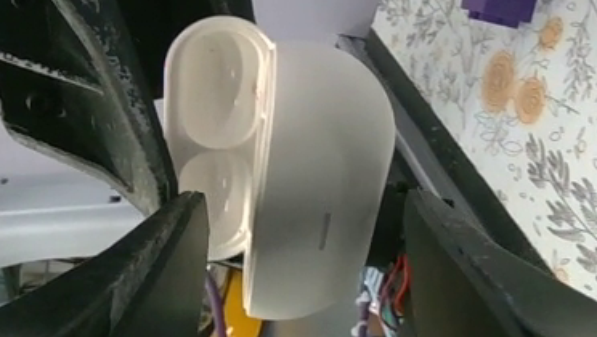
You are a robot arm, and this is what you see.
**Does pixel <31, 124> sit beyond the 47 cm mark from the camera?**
No

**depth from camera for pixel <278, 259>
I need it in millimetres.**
142 mm

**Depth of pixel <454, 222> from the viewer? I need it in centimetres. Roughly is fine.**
12 cm

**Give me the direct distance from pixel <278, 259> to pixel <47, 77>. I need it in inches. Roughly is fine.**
4 in

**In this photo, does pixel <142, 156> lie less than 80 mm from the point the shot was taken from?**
No

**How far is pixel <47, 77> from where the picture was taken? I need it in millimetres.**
197 mm

